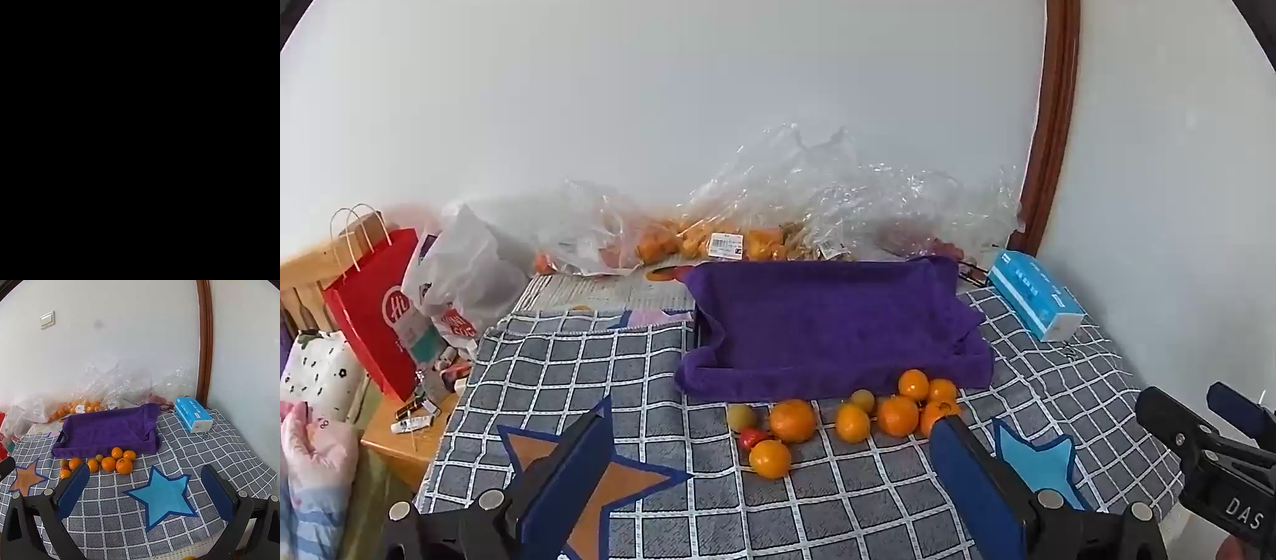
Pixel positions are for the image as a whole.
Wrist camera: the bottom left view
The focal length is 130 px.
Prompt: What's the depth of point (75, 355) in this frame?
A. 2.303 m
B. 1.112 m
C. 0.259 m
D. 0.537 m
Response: D

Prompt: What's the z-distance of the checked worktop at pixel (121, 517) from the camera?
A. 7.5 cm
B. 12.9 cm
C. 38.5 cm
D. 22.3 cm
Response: D

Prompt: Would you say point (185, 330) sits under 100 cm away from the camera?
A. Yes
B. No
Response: A

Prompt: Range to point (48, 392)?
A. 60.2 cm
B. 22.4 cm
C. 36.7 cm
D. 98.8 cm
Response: A

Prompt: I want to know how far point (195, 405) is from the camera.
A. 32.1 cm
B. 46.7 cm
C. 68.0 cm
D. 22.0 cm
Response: B

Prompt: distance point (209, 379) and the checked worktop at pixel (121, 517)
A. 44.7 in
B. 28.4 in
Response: B

